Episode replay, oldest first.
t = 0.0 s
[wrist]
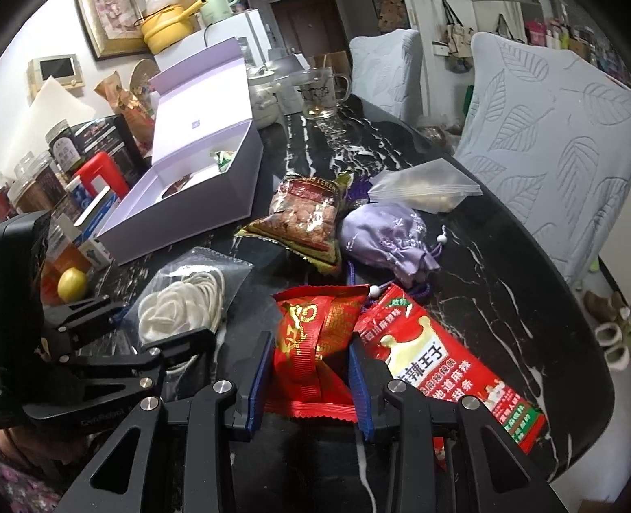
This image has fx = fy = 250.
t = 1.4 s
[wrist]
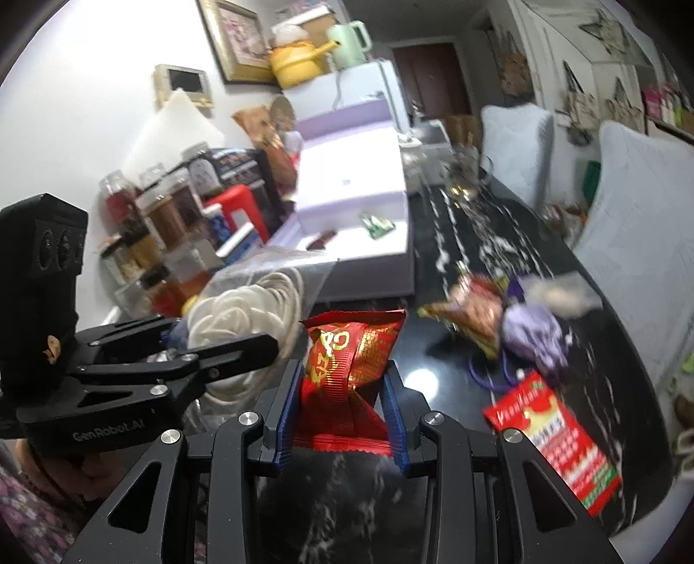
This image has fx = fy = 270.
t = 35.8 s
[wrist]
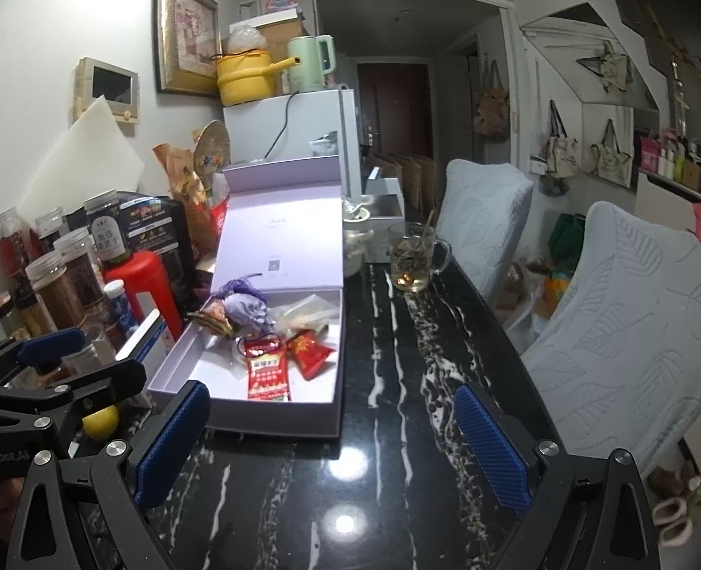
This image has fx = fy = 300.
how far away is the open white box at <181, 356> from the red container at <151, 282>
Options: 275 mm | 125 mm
125 mm
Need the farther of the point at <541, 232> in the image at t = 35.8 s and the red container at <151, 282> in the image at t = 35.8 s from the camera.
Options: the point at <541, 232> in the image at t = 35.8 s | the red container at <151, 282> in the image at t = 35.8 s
the point at <541, 232> in the image at t = 35.8 s
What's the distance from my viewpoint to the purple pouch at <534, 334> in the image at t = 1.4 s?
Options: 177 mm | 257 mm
177 mm
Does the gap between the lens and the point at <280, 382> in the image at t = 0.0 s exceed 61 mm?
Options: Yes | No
Yes
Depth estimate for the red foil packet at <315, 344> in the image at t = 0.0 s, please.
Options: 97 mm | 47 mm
97 mm
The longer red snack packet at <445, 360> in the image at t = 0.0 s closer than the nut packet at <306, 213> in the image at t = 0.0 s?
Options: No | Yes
Yes
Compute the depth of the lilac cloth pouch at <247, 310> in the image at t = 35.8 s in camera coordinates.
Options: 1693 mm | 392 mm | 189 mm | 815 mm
392 mm
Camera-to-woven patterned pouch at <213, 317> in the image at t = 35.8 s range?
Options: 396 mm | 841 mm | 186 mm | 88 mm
396 mm
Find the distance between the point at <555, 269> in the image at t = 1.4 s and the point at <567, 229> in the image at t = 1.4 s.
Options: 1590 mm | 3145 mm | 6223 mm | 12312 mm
1590 mm
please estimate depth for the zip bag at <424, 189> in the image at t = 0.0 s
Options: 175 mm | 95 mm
175 mm
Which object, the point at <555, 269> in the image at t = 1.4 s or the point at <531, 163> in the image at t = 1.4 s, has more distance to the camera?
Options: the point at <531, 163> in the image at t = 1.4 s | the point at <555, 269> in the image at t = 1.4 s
the point at <531, 163> in the image at t = 1.4 s
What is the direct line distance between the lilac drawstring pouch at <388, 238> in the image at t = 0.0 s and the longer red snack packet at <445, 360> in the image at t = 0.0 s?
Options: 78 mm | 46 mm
78 mm
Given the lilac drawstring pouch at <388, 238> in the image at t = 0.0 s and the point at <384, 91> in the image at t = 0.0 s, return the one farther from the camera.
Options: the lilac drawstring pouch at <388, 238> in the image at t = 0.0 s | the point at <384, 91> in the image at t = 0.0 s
the point at <384, 91> in the image at t = 0.0 s
